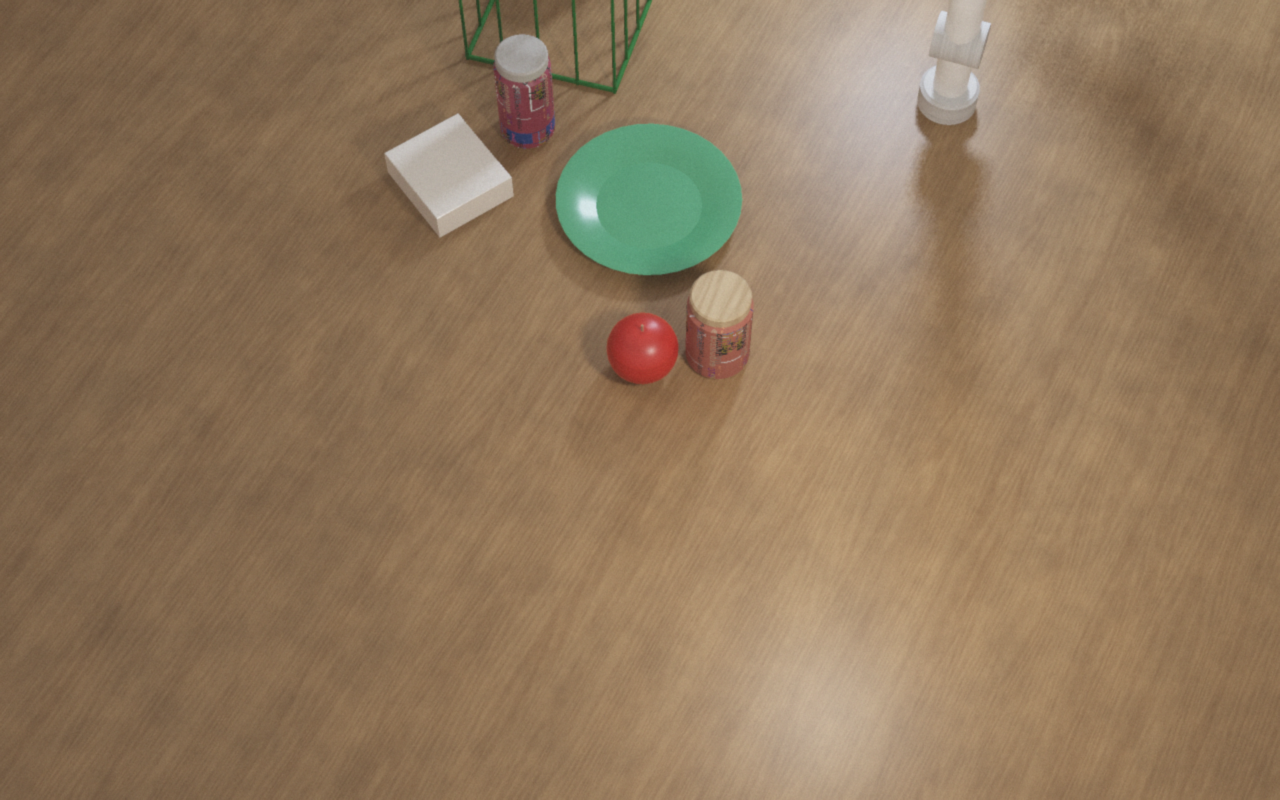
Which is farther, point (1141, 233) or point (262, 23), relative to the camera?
point (262, 23)

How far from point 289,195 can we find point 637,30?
460 mm

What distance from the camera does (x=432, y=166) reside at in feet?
6.868

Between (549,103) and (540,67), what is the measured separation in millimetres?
67

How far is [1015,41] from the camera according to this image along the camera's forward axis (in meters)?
2.228

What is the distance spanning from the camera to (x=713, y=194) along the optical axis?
210.6 cm

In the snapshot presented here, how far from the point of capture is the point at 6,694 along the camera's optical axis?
1.820m

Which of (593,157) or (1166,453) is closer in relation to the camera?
(1166,453)

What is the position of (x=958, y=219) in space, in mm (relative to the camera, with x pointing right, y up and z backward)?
(357, 203, -2098)

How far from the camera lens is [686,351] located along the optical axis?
6.534ft

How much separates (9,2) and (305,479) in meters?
0.776

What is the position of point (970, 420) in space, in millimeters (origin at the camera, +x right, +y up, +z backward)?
(348, -22, -1968)

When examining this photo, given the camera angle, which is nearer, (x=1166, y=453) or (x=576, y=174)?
(x=1166, y=453)

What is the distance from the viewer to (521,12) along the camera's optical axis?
225.5cm

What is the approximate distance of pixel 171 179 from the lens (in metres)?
2.132

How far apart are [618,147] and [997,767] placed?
0.817m

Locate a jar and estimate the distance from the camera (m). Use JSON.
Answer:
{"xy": [524, 91], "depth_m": 2.057}

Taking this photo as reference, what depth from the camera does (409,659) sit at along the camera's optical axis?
1836 millimetres

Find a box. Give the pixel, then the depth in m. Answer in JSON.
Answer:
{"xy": [449, 175], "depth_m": 2.087}
